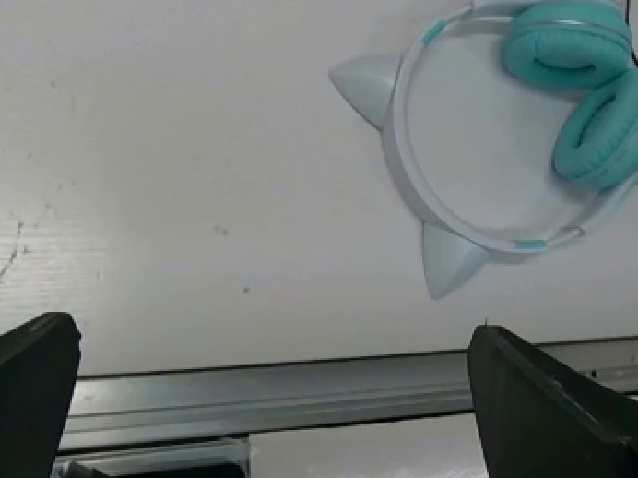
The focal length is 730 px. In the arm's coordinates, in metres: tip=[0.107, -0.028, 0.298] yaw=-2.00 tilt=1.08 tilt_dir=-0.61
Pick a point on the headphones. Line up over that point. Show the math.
Headphones: pixel (567, 43)
Going straight down, the gripper lands at: (127, 356)
Offset right in the image: about 0.268 m
Offset up in the image: about 0.207 m
Image right, in the arm's axes = (cos(yaw), sin(yaw)) = (cos(-2.00), sin(-2.00)) = (-0.416, -0.909)
Image up, in the arm's axes = (-sin(yaw), cos(yaw)) = (0.909, -0.416)
Move = offset right * image right + offset up * image up = 0.268 * (-0.416, -0.909) + 0.207 * (0.909, -0.416) = (0.077, -0.330) m
New position = tip + move = (0.107, -0.028) + (0.077, -0.330) = (0.184, -0.358) m
Distance to move = sqrt(0.077^2 + (-0.330)^2) = 0.339 m
Lined up already (within 0.02 m)? 0.339 >= 0.02, so no
